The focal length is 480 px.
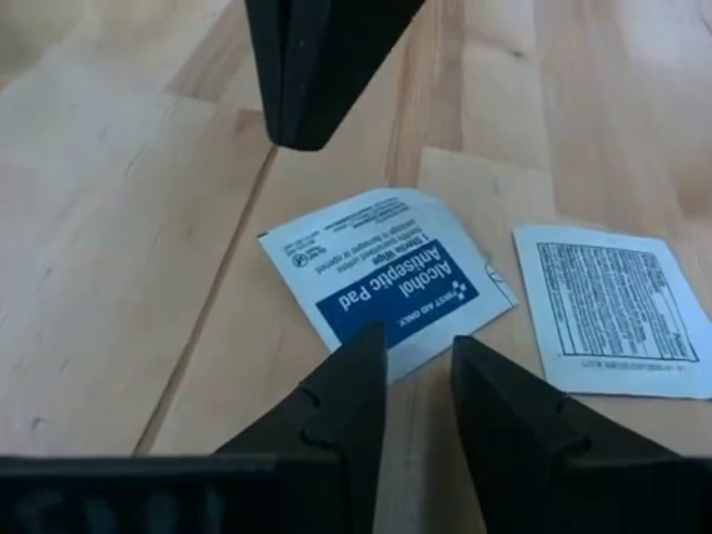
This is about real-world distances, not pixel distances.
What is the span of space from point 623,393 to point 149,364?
0.102 metres

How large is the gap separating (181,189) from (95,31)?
84 mm

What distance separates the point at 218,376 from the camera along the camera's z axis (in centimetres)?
10.1

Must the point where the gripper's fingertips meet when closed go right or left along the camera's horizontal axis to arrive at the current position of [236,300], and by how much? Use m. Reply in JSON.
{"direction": "left", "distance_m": 0.041}

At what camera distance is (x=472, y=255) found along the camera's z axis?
0.401 ft

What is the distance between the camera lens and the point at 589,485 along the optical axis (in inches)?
2.01

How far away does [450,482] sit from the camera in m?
0.093

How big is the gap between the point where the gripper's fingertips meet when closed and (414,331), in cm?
0.5

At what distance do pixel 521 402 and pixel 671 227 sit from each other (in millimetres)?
93

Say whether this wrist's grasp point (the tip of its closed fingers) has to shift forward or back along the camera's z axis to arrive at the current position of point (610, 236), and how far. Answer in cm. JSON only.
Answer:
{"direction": "forward", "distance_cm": 1.9}

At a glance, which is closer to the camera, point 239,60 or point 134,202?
point 134,202

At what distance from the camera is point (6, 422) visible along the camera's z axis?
0.306 ft

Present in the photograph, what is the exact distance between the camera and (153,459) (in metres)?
0.036

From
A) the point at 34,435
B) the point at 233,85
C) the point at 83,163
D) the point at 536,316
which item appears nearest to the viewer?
the point at 34,435

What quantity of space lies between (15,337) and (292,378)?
0.060 metres

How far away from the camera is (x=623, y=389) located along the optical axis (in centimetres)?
10.3

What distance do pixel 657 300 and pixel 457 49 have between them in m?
0.116

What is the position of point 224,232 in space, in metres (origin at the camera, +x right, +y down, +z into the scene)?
(-0.033, -0.009, 0.123)

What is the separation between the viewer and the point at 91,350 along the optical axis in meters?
0.103

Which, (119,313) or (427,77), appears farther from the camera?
(427,77)

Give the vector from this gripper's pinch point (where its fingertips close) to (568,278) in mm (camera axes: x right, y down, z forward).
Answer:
(40, -17, 11)

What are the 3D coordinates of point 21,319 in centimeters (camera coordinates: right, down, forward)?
(-7.2, 1.1, 10.6)

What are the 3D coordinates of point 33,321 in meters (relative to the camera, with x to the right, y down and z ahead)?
(-0.070, 0.012, 0.106)

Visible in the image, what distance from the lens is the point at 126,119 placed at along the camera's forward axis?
0.145 m

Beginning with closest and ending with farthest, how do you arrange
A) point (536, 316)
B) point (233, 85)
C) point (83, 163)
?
point (536, 316) → point (83, 163) → point (233, 85)

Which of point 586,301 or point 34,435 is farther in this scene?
point 586,301
